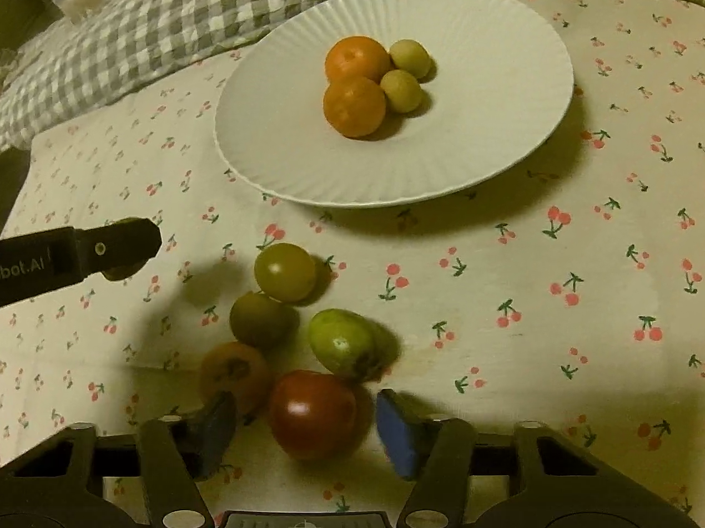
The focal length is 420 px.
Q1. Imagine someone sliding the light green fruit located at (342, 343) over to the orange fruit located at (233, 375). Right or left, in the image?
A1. left

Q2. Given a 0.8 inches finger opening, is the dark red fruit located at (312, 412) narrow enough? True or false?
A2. false

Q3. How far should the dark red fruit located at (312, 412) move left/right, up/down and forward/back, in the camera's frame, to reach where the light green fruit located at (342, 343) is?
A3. right by 0.5 inches, up by 1.0 inches, forward by 0.6 inches

